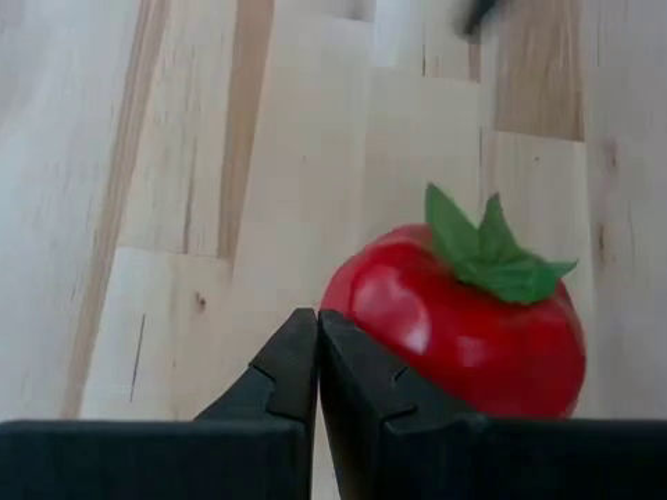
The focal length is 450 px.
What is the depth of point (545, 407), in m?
0.096
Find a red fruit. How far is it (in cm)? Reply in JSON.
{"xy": [460, 300], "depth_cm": 9.6}
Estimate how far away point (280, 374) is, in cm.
7.0
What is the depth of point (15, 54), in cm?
18.0
